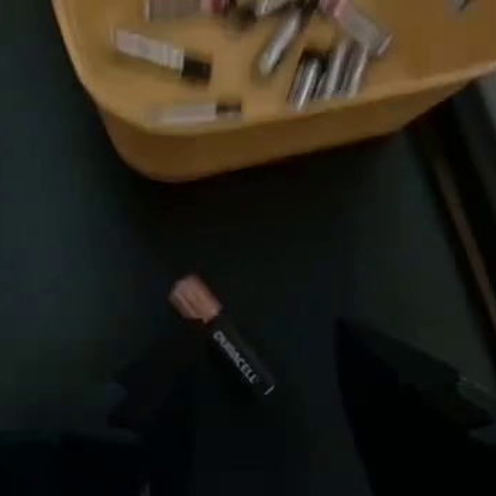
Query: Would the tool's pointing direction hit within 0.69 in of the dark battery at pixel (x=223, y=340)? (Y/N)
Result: N.
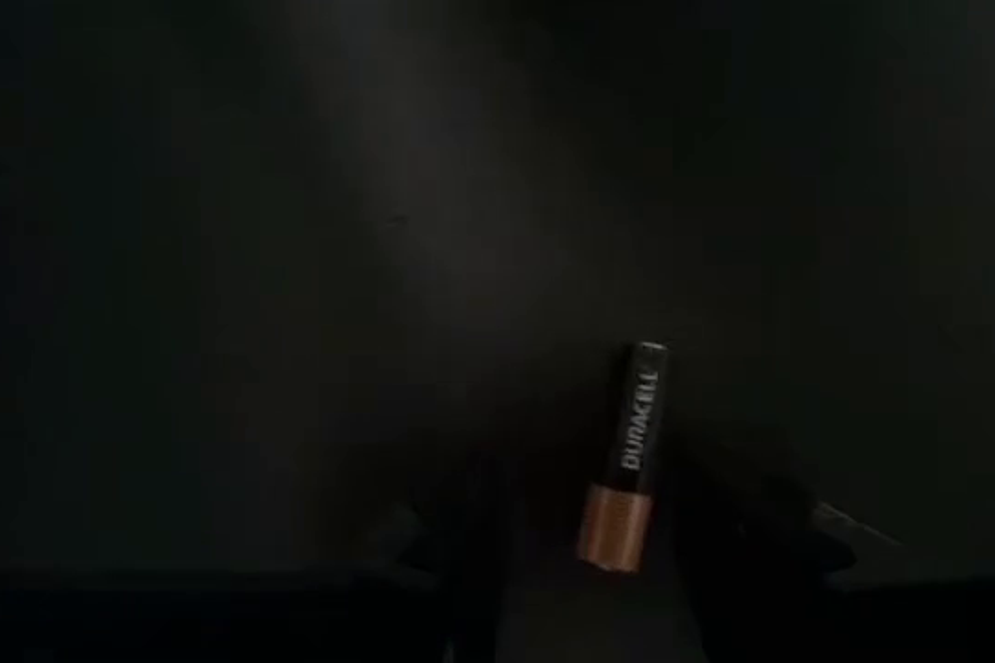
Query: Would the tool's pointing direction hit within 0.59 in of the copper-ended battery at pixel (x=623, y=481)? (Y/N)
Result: N.
